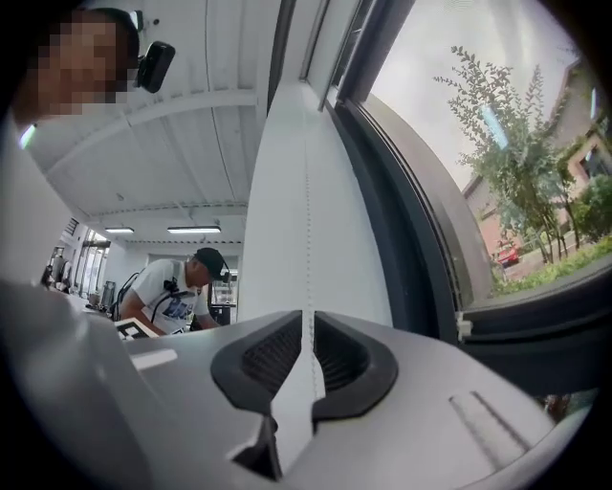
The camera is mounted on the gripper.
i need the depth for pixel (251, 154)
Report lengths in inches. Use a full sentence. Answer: The estimated depth of pixel (251, 154) from the camera is 68.1 inches.
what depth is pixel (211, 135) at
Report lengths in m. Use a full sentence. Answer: The camera sees pixel (211, 135) at a depth of 1.356 metres.
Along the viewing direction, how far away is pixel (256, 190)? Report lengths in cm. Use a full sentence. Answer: Relative to the camera, pixel (256, 190) sits at a depth of 24.4 centimetres.
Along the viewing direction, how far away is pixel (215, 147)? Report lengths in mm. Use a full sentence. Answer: Relative to the camera, pixel (215, 147) sits at a depth of 1523 millimetres.
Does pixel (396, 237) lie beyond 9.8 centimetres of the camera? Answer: Yes
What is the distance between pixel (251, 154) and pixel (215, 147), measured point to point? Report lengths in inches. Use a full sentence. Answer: The real-world distance between pixel (251, 154) and pixel (215, 147) is approximately 20.0 inches.
